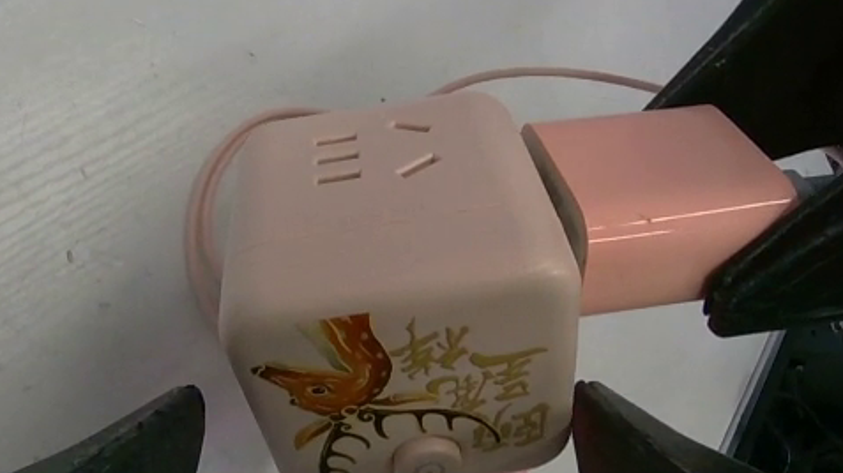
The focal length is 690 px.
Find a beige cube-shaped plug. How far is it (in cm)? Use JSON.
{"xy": [402, 274], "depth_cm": 10.0}
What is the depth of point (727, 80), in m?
0.155
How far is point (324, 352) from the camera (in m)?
0.104
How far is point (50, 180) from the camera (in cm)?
20.9
